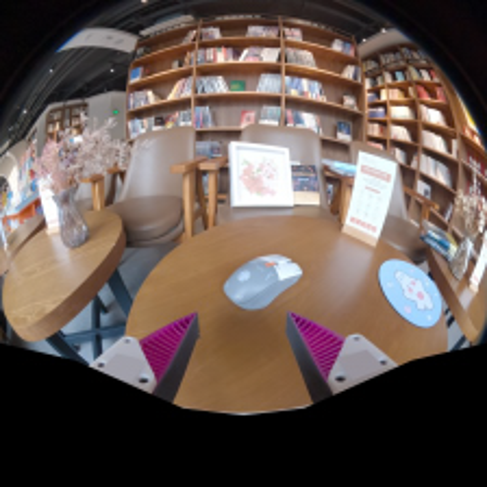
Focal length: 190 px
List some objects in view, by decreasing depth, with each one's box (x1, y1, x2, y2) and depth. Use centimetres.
1. book: [239, 111, 257, 128], 169.3 cm
2. book: [337, 122, 352, 141], 152.2 cm
3. book: [228, 80, 246, 91], 146.3 cm
4. brown leather chair: [107, 126, 207, 248], 89.5 cm
5. brown leather chair: [200, 124, 335, 226], 89.4 cm
6. book: [291, 165, 320, 207], 86.8 cm
7. white framed picture: [228, 141, 294, 207], 80.1 cm
8. white sign stand: [341, 152, 402, 246], 35.1 cm
9. gray computer mouse: [224, 254, 302, 309], 24.9 cm

